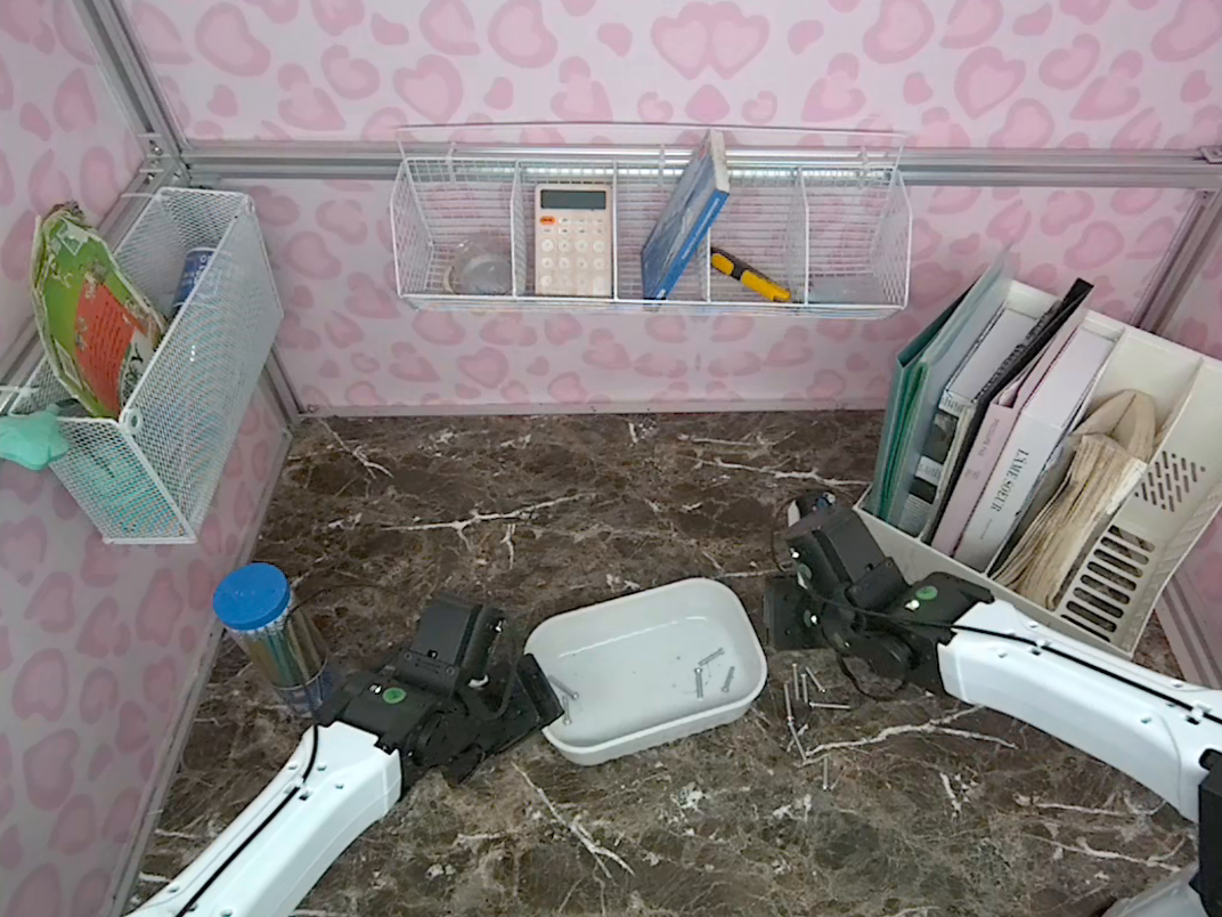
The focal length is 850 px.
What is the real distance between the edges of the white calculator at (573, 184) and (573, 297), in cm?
12.8
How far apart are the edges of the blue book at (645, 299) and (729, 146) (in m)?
0.192
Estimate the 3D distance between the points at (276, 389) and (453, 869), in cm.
72.0
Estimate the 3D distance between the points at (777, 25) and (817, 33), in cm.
4.3
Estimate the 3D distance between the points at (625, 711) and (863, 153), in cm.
68.3
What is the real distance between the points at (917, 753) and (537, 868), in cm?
41.1
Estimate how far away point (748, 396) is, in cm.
126.6
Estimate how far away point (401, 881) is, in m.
0.831
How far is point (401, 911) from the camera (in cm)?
81.2
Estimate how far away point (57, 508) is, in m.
0.790
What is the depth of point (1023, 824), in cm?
86.2
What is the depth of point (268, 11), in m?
0.863
